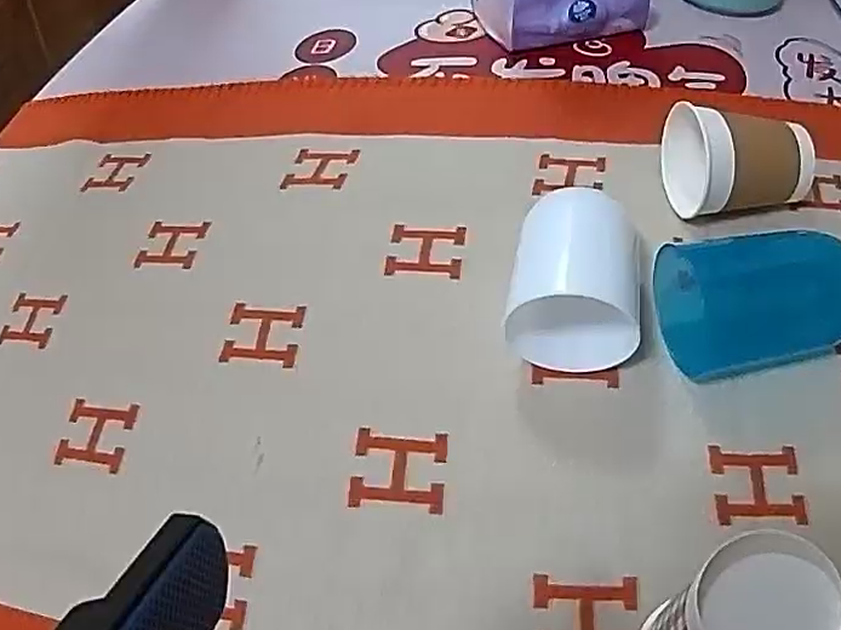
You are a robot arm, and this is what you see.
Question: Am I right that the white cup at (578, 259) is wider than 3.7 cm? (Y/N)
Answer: Y

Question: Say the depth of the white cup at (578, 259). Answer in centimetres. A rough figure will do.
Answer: 36 cm from the camera.

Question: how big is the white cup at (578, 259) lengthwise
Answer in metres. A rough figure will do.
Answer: 0.10 m.

